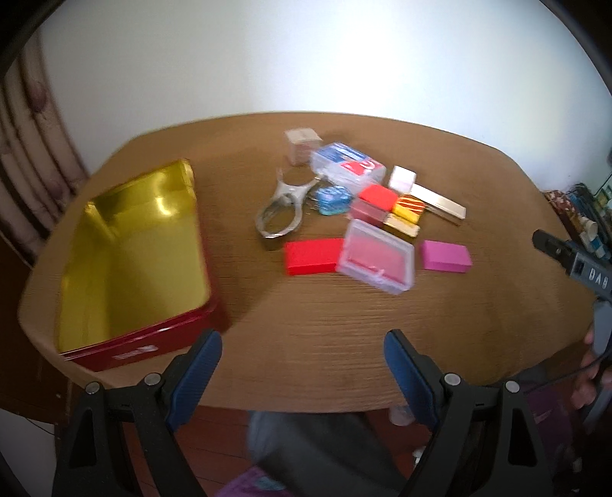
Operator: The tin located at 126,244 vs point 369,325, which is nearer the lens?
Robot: Point 369,325
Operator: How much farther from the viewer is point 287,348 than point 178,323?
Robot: 1.4 inches
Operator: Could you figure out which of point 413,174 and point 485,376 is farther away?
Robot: Point 413,174
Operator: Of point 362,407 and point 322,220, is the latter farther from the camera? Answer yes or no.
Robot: Yes
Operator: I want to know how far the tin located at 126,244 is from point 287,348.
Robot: 9.4 inches
